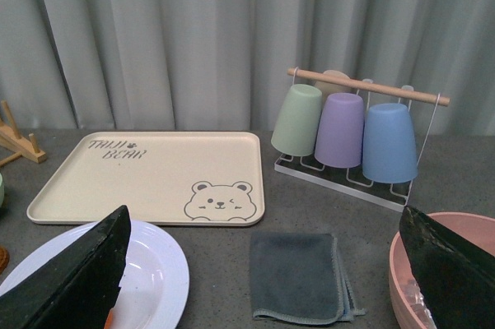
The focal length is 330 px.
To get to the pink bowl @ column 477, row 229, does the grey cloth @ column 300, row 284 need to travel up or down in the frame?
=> up
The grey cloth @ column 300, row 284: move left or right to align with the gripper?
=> left
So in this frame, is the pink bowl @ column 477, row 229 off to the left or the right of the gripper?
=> right
